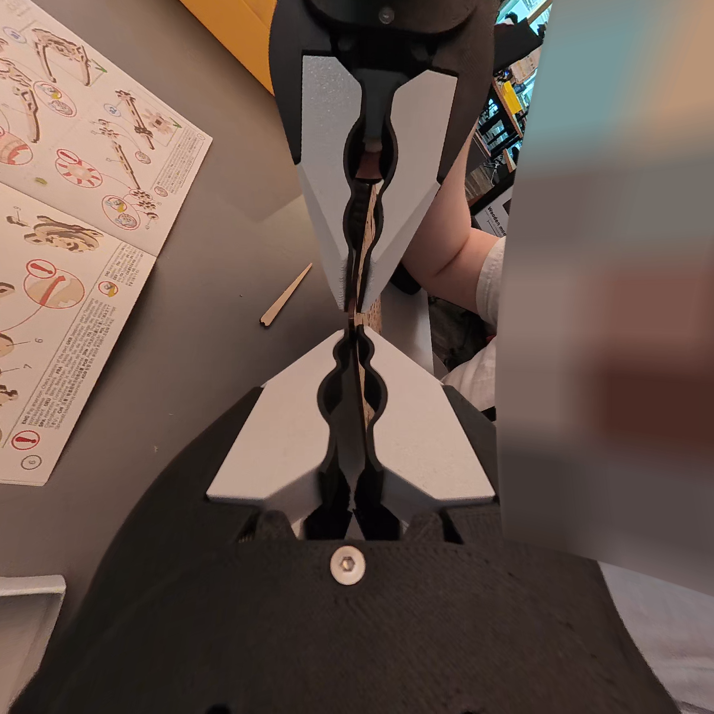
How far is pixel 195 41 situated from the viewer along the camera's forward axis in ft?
1.018

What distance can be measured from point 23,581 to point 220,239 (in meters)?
0.234

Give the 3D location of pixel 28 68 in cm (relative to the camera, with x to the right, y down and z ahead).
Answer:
(-21.3, -18.7, 19.4)

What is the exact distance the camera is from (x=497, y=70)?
1482 millimetres

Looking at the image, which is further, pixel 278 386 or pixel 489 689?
pixel 278 386

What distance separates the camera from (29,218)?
16.0 centimetres

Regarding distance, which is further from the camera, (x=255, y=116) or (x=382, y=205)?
(x=255, y=116)

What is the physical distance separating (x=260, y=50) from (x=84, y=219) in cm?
30.6

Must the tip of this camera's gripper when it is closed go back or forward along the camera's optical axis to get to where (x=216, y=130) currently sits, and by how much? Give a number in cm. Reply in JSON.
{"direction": "forward", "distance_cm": 13.8}

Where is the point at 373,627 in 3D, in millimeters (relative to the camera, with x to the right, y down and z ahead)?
(2, 39, 43)

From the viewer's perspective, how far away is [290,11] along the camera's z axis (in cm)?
11.9

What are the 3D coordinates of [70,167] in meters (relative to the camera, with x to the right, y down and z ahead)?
(-0.183, -0.121, 0.191)

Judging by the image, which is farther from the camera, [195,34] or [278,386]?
[195,34]

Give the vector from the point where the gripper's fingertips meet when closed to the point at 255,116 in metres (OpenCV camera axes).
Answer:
(-0.115, -0.258, 0.187)

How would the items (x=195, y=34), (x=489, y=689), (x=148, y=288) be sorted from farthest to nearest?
(x=195, y=34)
(x=148, y=288)
(x=489, y=689)

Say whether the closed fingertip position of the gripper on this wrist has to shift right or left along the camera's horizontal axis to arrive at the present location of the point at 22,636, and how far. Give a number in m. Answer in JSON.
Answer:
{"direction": "left", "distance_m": 0.138}

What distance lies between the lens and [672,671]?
7.64 inches

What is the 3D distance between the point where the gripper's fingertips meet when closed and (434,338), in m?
1.847

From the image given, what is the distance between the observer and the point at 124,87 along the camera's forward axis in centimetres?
23.8

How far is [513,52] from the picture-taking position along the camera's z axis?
144.4cm

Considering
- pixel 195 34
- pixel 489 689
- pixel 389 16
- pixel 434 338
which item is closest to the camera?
pixel 489 689

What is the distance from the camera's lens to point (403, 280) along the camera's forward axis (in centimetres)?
43.8

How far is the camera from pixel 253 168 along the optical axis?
0.311 metres

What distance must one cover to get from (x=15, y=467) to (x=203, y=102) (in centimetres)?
33.6

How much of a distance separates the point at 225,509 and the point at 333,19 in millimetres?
174

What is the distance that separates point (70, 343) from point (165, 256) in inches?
3.54

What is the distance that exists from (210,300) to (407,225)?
0.549 ft
